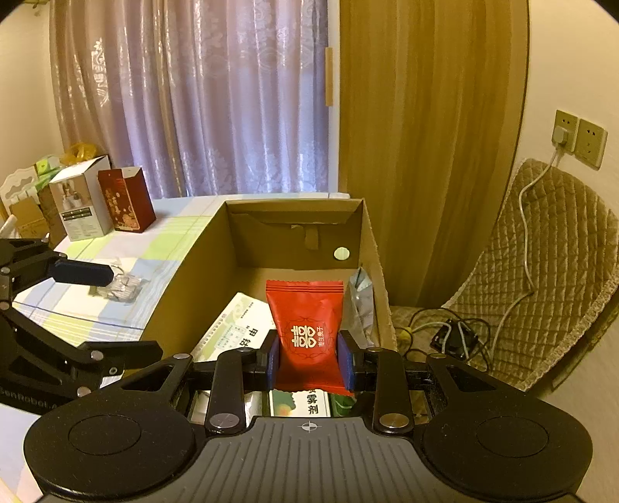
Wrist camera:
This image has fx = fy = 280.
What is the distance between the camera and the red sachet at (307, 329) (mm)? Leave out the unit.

139

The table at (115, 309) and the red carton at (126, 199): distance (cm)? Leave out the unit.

27.0

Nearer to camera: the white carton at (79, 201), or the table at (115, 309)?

table

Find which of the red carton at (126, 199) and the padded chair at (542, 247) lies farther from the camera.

red carton

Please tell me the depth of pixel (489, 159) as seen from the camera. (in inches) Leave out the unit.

24.4

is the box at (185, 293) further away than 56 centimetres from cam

no

